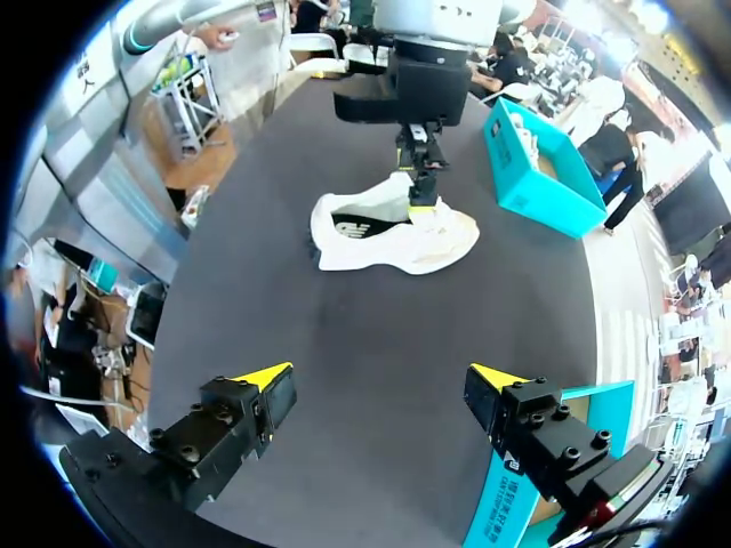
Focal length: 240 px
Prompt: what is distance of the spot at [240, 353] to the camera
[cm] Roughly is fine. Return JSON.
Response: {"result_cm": 32}

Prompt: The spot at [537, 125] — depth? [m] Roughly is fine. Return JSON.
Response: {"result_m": 0.54}

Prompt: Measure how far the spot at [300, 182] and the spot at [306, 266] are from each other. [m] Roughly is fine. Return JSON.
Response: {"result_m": 0.19}

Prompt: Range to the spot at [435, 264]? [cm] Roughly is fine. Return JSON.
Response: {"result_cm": 39}

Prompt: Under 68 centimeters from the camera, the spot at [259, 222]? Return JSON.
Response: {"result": true}

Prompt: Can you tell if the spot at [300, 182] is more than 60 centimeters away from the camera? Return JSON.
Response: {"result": false}

